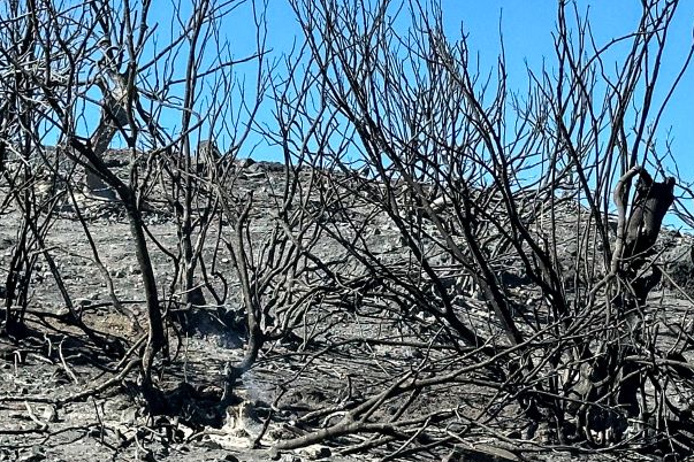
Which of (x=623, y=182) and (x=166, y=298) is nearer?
(x=623, y=182)

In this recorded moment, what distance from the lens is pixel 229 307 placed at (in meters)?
8.91

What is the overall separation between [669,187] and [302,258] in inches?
90.3

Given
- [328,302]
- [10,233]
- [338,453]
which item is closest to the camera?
[338,453]

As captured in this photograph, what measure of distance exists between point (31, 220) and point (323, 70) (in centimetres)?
182

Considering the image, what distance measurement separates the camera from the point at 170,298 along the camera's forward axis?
775 centimetres

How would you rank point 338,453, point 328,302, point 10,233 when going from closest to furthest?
point 338,453
point 328,302
point 10,233

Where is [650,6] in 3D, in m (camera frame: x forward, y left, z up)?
(7.16, -1.52, 1.13)

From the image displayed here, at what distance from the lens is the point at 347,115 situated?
759cm

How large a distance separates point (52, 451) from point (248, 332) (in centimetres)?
180

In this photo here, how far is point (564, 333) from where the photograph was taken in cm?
713

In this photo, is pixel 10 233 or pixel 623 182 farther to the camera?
pixel 10 233

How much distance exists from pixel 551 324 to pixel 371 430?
3.40 ft

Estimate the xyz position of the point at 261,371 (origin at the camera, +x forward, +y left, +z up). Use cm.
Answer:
(801, 47, -77)

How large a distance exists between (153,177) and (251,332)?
134 cm

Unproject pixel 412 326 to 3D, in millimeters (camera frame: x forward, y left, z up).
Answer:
(7936, -360, -526)

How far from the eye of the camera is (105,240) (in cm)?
1052

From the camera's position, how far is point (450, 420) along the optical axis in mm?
7321

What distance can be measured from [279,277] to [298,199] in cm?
71

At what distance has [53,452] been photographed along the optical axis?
262 inches

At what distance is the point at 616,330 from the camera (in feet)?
23.4

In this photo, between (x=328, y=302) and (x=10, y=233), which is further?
(x=10, y=233)

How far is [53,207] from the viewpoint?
7904 mm
